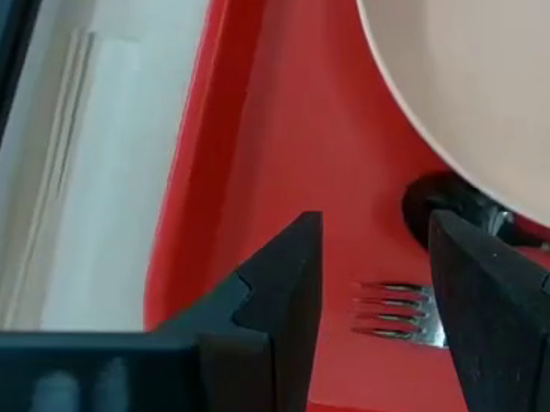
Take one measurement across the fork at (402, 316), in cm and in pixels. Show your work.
Physical span ~ 2.5 cm
Edge pixels: (398, 339), (408, 283)
Span in the image = sqrt((408 - 398)**2 + (339 - 283)**2) = 57 px
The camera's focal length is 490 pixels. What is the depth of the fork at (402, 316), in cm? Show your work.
Distance from the camera = focal length * physical span / span in the image = 490 * 2.5 / 57 = 21.5 cm
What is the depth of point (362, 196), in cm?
22.8
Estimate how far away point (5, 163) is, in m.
0.217
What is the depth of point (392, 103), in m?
0.236
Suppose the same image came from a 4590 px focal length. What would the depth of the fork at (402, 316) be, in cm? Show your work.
Distance from the camera = focal length * physical span / span in the image = 4590 * 2.5 / 57 = 201.3 cm
